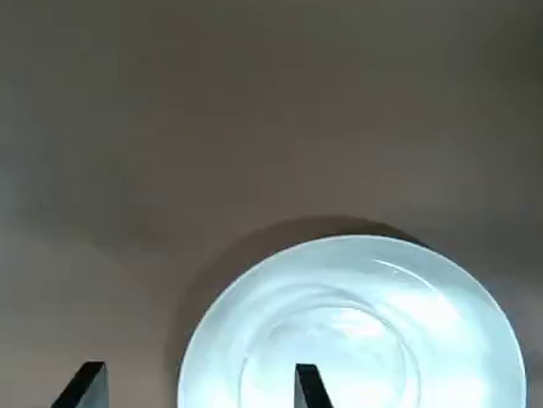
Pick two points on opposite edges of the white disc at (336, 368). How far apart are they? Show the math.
True size ≈ 18.0 cm
Edges: (178, 396), (514, 337)
Apparent size = √((514 - 178)² + (396 - 337)²) = 341 px
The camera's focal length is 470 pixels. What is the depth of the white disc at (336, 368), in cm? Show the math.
Distance from the camera = focal length · true size / apparent size = 470 · 18.0 / 341 = 24.8 cm
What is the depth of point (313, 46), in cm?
24.2
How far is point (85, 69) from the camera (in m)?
0.247
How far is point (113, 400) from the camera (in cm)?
27.3
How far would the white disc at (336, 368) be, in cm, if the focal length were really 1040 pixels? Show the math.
Distance from the camera = focal length · true size / apparent size = 1040 · 18.0 / 341 = 54.9 cm
